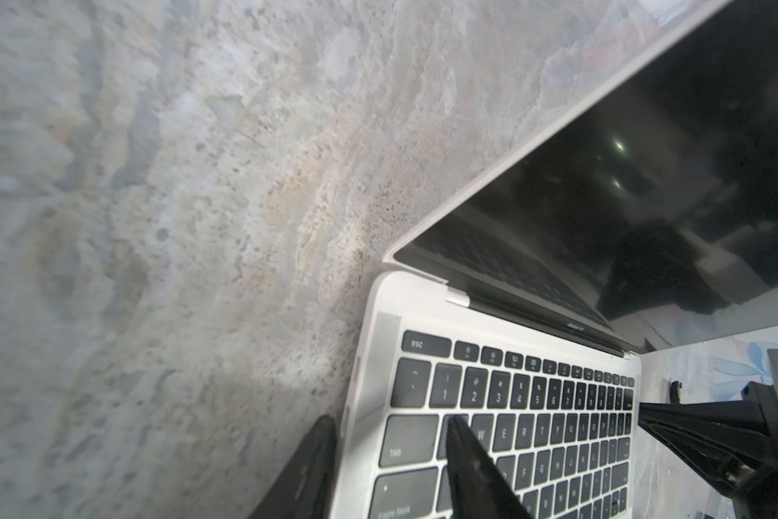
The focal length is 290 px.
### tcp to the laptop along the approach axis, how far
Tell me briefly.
0.049 m in the pointing direction.

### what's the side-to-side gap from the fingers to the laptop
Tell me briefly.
Around 0.056 m to the right.

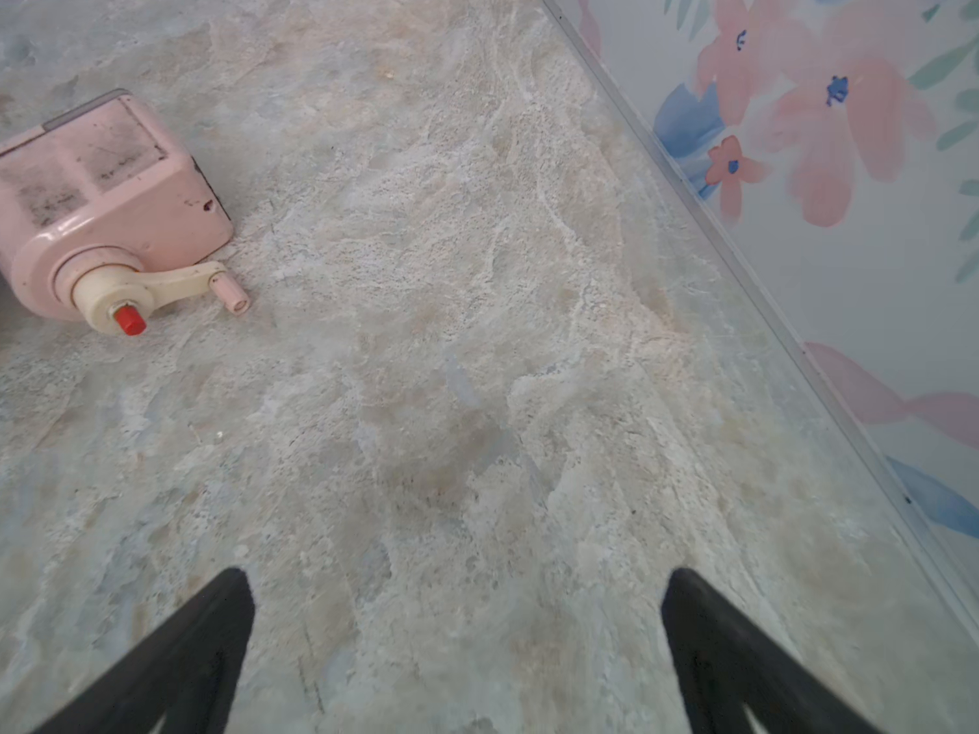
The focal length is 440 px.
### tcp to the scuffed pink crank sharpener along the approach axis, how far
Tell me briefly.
0.122 m in the pointing direction.

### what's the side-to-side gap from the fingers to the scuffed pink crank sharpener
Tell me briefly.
Around 0.155 m to the left.

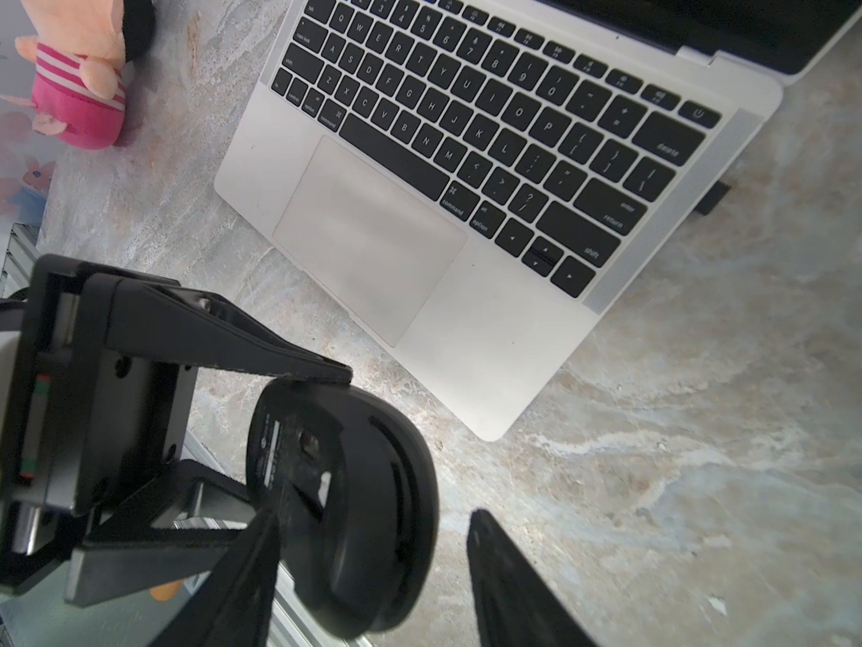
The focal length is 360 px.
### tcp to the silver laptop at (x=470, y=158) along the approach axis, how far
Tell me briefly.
0.189 m in the pointing direction.

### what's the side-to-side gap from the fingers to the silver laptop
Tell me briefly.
Around 0.057 m to the right.

